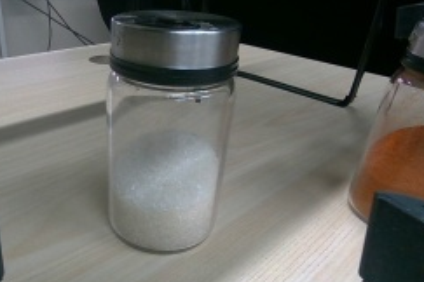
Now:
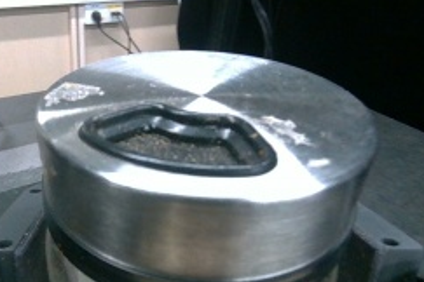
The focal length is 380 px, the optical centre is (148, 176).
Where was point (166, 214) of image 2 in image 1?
moved
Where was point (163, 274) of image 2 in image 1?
moved
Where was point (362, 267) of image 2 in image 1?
on the gripper
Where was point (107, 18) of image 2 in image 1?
out of view
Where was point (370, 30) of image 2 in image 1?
out of view
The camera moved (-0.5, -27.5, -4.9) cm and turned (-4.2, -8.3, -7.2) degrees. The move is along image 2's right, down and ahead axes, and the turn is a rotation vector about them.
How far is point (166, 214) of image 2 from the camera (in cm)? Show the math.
Same point in image 1: it moved, so can't triangulate
Depth ≈ 5.6 cm
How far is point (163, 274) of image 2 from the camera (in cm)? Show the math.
Same point in image 1: it moved, so can't triangulate
Depth ≈ 6.1 cm
